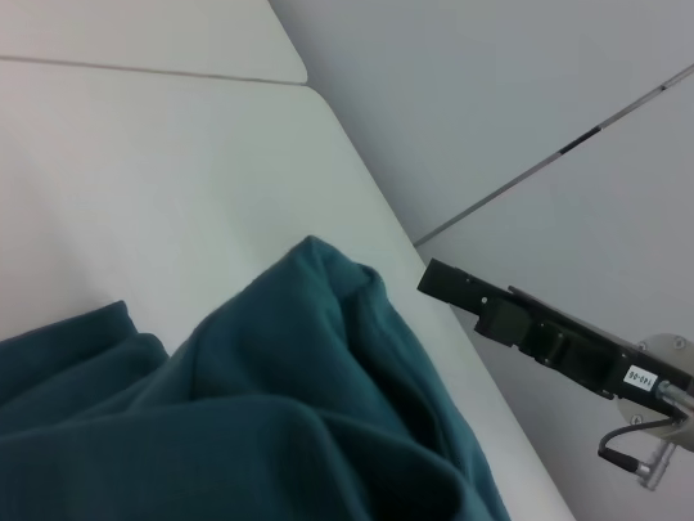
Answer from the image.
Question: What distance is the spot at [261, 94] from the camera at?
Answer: 0.710 m.

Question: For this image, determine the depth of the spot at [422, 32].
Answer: It's 0.785 m away.

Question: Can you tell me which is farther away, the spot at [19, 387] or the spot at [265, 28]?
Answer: The spot at [265, 28] is deeper.

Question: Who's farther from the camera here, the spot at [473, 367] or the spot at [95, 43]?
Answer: The more distant is the spot at [473, 367].

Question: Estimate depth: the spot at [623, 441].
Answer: It's 0.748 m away.

